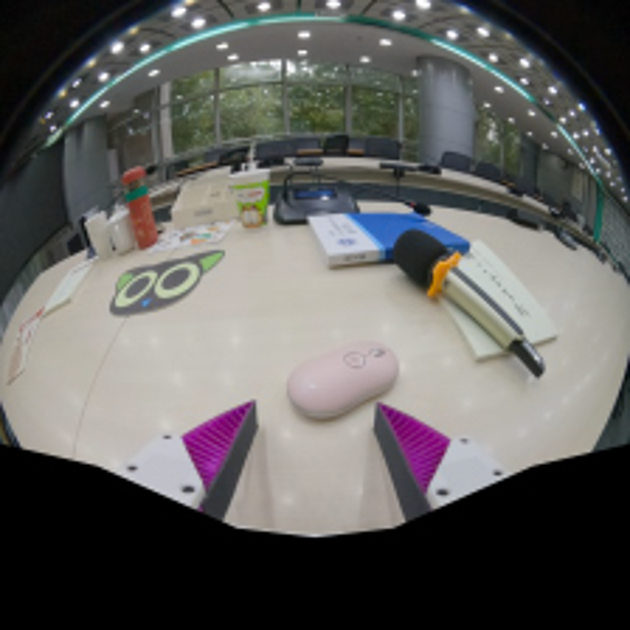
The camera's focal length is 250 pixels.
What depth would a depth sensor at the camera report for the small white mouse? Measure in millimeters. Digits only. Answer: 190
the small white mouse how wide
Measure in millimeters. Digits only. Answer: 48
